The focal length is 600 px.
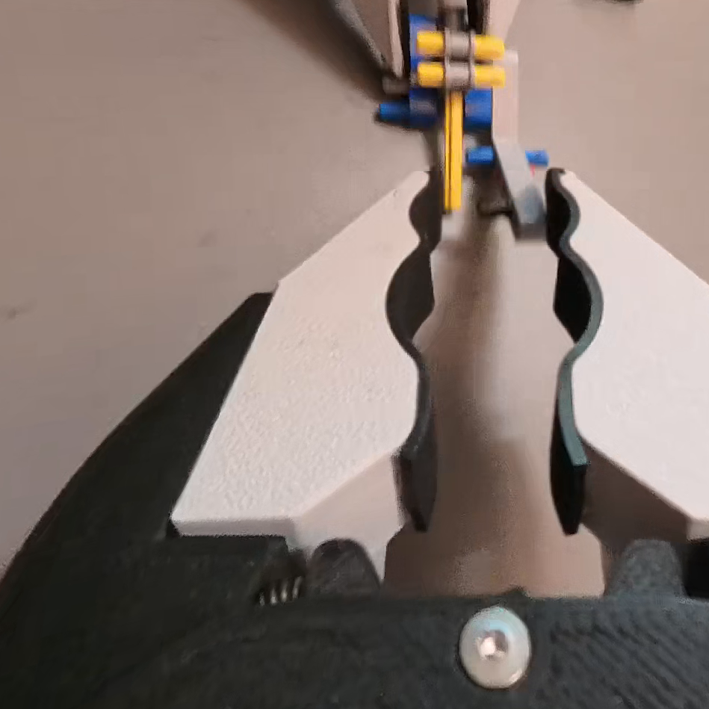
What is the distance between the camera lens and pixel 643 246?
9.4cm

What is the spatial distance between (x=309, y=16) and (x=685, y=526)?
0.163 metres

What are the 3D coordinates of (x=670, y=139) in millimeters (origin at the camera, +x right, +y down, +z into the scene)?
(107, -72, 177)

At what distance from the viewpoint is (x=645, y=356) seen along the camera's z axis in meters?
0.077

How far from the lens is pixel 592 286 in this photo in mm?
89

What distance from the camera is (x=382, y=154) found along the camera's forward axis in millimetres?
166

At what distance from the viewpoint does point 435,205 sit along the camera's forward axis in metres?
0.125

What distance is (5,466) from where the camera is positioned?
0.151m

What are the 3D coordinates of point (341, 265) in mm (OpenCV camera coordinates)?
(-1, -15, 101)

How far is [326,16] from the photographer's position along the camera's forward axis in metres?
0.167

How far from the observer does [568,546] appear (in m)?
0.163

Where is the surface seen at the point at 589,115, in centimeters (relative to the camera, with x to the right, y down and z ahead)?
(7.6, -7.7, 17.4)

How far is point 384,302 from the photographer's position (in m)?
0.093
